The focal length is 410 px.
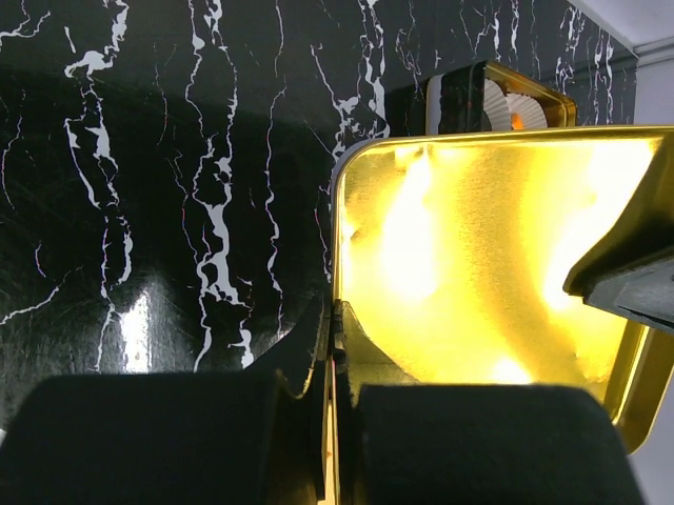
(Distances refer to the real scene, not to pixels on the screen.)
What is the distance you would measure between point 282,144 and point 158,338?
14.2 cm

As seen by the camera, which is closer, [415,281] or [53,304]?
[415,281]

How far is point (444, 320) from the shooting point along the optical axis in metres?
0.19

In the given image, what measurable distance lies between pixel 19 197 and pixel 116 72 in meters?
0.08

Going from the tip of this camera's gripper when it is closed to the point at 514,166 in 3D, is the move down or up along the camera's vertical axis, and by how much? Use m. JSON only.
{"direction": "up", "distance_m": 0.057}

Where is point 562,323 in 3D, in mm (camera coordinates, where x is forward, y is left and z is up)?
(207, -114, -34)

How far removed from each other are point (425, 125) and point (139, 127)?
231 mm

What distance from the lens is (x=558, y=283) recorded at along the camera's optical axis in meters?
0.20

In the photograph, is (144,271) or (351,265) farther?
(144,271)

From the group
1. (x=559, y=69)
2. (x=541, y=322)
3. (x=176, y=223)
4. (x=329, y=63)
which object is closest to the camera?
(x=541, y=322)

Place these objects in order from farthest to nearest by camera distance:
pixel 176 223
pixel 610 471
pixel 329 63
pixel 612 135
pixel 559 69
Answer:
pixel 559 69 > pixel 329 63 > pixel 176 223 > pixel 612 135 > pixel 610 471

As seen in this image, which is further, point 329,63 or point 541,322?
point 329,63

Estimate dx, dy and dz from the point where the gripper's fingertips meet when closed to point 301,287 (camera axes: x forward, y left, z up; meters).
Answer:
(0.138, 0.024, -0.003)

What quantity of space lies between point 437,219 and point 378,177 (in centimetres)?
3.4

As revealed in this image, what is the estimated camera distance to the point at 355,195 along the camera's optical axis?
14.9 centimetres

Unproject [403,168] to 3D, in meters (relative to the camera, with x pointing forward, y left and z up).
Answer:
(0.154, -0.025, 0.033)

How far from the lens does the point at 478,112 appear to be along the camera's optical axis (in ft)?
1.04

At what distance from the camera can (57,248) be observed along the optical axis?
198 millimetres

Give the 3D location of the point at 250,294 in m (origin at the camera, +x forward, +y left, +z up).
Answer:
(0.263, 0.057, -0.024)

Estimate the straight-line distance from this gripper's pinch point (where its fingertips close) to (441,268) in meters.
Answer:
0.06

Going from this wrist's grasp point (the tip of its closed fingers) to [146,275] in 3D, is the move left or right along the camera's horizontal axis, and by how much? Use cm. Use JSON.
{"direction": "left", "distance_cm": 10.3}

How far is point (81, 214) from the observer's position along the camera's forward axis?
203 millimetres

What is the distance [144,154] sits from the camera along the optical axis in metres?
0.22

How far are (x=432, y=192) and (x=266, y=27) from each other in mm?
173

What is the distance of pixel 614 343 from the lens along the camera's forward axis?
0.21m

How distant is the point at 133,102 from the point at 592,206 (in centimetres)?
23.4

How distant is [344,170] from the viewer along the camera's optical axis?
0.14m
